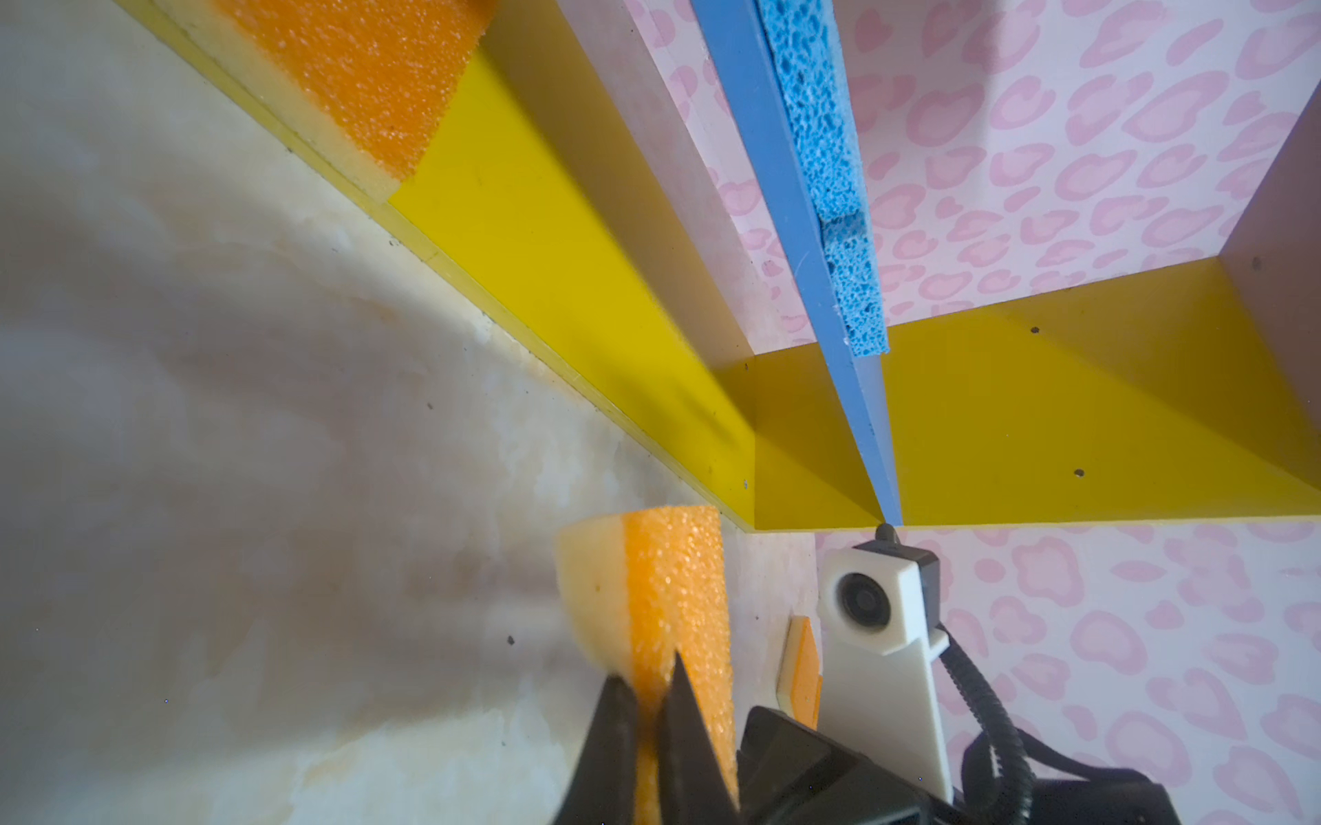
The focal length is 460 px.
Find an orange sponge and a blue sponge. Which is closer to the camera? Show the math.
Orange sponge: at (640, 565), depth ≈ 8.5 cm
Blue sponge: at (795, 67), depth ≈ 11.9 cm
Compare the depths: 8.5 < 11.9
Answer: orange sponge
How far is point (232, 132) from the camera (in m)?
0.138
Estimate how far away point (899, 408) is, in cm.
44.4
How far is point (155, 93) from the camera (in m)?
0.124
